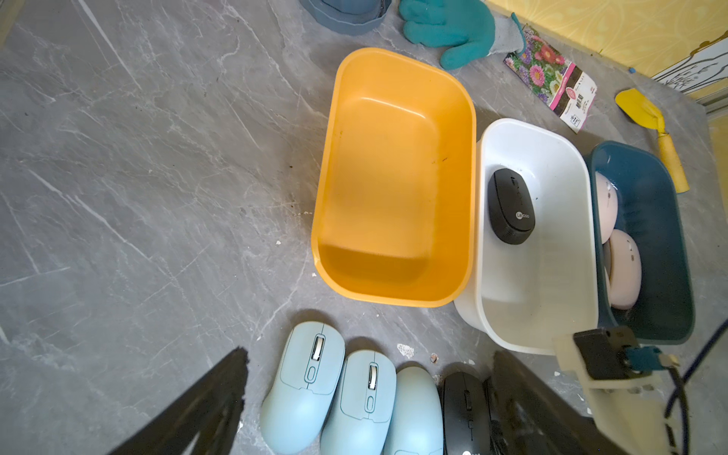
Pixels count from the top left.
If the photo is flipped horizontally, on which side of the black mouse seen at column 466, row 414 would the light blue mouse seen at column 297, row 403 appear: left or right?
right

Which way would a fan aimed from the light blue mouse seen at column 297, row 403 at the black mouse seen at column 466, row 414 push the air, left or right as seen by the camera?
right

